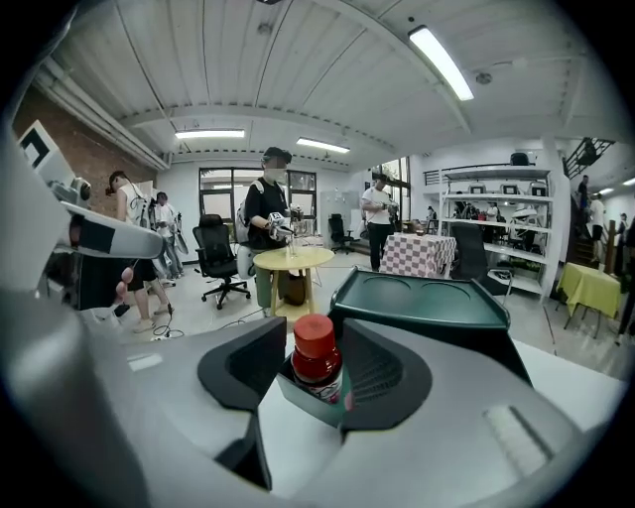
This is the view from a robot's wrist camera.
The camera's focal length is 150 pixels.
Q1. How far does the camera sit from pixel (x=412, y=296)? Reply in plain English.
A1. It's about 0.21 meters away.

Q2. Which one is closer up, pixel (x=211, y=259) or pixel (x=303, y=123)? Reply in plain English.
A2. It looks like pixel (x=211, y=259) is nearer.

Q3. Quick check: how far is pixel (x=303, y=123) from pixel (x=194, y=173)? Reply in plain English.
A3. Roughly 3.25 meters.

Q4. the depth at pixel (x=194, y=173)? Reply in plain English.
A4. 3.21 meters, roughly.

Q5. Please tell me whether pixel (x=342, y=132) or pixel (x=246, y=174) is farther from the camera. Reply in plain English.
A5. It would be pixel (x=246, y=174).

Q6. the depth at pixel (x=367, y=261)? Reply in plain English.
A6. Maybe 3.41 meters.

